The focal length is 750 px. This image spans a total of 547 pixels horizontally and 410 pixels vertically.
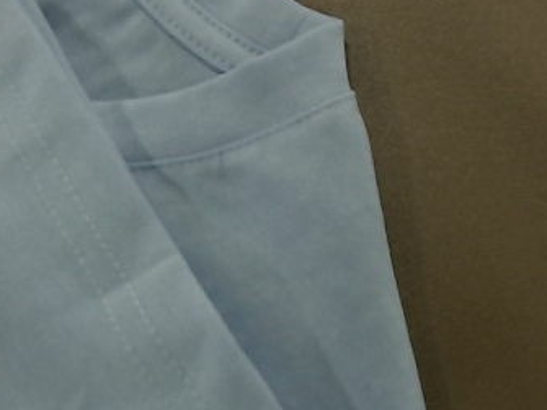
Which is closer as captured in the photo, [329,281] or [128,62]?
[329,281]

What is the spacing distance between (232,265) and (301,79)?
4.7 centimetres

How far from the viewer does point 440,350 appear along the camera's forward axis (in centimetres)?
16.0

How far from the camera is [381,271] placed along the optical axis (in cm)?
16.5

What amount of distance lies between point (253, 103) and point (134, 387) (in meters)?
0.070

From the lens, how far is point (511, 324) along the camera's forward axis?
0.158 metres

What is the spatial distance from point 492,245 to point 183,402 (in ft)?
0.246

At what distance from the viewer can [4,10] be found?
19.9cm

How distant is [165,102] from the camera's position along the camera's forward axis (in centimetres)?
18.5

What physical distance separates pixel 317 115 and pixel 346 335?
0.169ft

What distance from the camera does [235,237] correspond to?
0.173 m

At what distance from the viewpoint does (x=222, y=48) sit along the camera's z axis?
0.188 meters

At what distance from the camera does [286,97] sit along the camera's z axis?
0.179 metres

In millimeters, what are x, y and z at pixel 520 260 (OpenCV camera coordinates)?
(53, 12, 161)

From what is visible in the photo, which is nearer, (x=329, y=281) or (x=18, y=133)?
(x=329, y=281)

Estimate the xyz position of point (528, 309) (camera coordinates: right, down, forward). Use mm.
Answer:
(54, 22, 158)

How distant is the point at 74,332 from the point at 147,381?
0.021 meters

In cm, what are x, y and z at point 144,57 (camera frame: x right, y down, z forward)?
(-3.2, -3.7, 19.0)

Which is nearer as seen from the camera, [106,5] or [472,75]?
[472,75]

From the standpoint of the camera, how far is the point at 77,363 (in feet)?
0.560

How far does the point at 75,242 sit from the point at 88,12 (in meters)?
0.062
